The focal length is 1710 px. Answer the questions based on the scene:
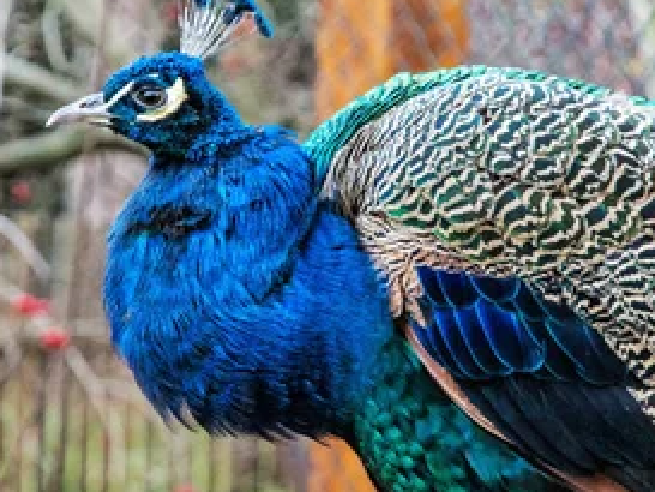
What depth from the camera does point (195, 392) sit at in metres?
2.05

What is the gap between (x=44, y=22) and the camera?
4514mm

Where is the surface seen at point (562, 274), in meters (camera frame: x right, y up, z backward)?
(0.27, -0.03, -1.96)

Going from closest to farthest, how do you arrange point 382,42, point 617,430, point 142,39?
1. point 617,430
2. point 382,42
3. point 142,39

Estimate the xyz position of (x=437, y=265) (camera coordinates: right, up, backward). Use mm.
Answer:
(126, -22, -1971)

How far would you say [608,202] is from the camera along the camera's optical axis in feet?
6.50

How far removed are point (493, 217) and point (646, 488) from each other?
35 cm

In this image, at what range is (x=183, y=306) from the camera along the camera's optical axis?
2037 mm

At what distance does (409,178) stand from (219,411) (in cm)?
36

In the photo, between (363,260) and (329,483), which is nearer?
(363,260)

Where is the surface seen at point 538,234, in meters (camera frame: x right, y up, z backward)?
(0.24, 0.01, -1.97)

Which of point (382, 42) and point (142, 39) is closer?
point (382, 42)

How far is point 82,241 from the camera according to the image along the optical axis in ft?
10.7

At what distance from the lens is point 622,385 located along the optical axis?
6.38 ft

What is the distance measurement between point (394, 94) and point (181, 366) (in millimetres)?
459

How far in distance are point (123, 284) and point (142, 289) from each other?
1.4 inches

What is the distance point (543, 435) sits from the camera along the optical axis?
192 centimetres

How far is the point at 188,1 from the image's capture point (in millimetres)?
2327

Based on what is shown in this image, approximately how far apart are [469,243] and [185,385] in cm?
38

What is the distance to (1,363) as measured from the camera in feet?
16.9

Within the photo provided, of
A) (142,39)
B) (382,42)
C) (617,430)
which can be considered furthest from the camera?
(142,39)

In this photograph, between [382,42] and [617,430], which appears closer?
[617,430]

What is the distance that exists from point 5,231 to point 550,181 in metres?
2.13
